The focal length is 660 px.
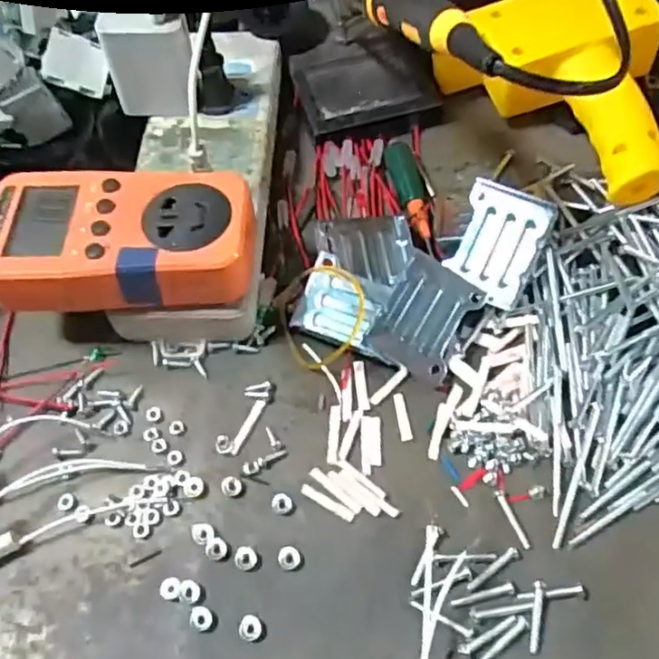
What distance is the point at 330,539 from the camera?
29.4 cm

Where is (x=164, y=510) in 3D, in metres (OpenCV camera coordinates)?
(-0.076, 0.083, 0.303)

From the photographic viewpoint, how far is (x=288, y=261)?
0.370 meters

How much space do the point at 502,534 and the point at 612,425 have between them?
0.075 metres

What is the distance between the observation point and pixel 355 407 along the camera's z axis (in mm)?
326

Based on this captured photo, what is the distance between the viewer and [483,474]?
306 mm

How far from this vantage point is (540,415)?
0.316m

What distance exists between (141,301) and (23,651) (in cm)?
15.7

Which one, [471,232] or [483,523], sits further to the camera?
[471,232]

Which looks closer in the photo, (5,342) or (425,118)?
(5,342)

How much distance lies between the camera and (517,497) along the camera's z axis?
301mm

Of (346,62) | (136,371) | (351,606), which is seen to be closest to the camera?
(351,606)

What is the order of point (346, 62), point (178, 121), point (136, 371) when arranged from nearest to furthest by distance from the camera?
point (136, 371)
point (178, 121)
point (346, 62)

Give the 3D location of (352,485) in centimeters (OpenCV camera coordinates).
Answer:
(1.1, 7.2, 30.5)

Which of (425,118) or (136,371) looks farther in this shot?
(425,118)

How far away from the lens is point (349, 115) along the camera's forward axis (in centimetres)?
41.9

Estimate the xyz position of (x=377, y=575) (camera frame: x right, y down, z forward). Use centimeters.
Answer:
(2.1, 10.7, 28.6)

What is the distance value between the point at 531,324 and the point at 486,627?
151mm

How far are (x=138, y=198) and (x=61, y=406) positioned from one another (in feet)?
0.364

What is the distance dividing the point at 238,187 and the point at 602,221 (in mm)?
202

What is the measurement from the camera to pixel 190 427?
32.4cm

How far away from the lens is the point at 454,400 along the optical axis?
0.326 meters

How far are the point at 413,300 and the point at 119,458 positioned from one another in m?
0.163
